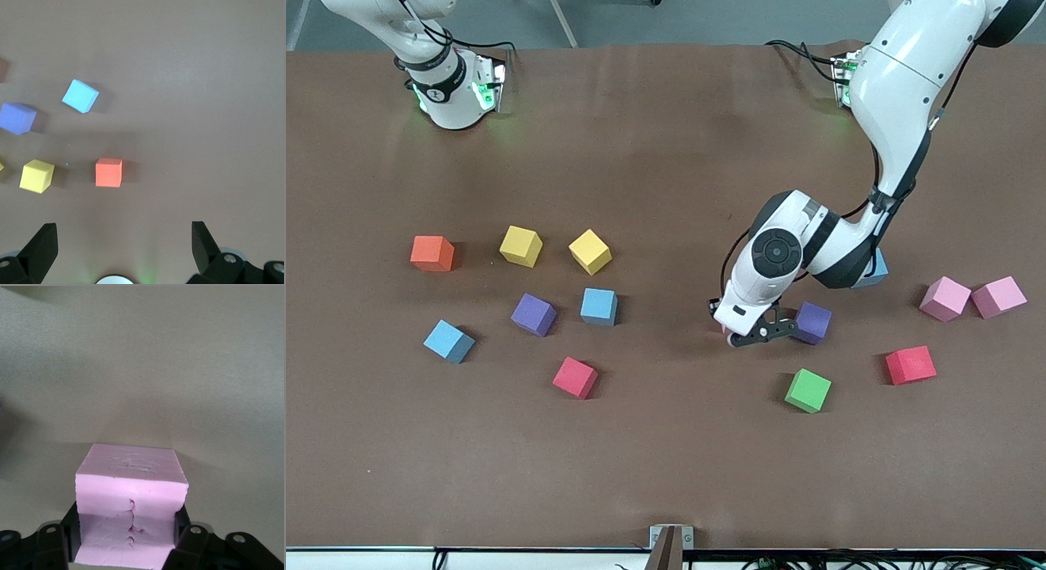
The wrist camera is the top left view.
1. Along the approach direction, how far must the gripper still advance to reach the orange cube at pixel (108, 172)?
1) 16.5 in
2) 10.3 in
1) 16.5 in
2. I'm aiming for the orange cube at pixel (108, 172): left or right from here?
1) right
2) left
2) left
